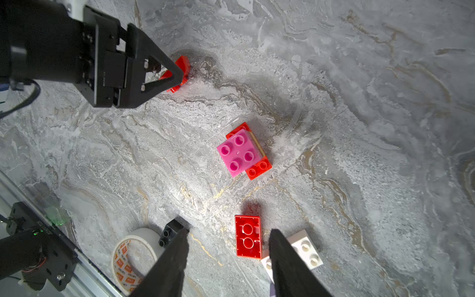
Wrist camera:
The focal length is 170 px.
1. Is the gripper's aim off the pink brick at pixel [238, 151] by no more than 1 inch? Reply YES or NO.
YES.
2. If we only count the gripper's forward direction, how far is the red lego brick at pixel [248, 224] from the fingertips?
About 8.2 centimetres.
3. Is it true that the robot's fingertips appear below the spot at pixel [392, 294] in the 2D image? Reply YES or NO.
NO.
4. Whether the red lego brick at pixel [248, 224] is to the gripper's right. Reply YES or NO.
YES.
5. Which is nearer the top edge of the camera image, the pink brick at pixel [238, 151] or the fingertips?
The pink brick at pixel [238, 151].
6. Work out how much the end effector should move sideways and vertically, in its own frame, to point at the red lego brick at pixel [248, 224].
2.1 centimetres to the right, 8.7 centimetres down.
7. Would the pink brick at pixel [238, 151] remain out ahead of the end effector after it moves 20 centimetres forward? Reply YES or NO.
NO.
